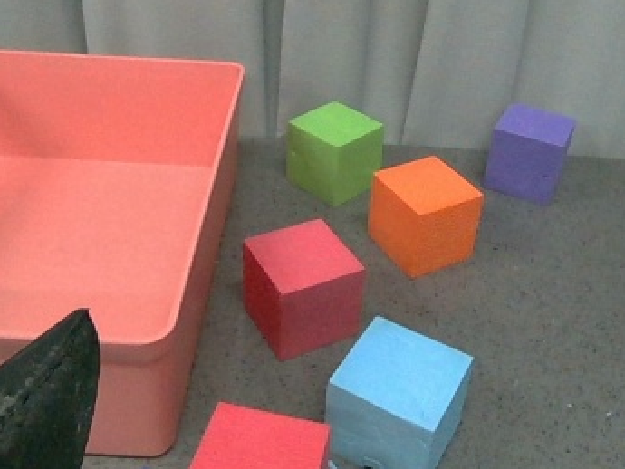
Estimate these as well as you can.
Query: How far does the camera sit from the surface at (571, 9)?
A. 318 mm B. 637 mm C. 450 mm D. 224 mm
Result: B
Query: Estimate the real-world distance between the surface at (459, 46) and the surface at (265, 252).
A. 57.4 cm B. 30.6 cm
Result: B
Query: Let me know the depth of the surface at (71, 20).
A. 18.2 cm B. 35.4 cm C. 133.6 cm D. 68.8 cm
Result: D
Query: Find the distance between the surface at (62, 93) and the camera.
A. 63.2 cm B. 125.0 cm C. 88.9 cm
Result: A
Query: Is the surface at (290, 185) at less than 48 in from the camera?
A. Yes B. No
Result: A
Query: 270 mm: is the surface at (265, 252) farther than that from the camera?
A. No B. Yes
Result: B
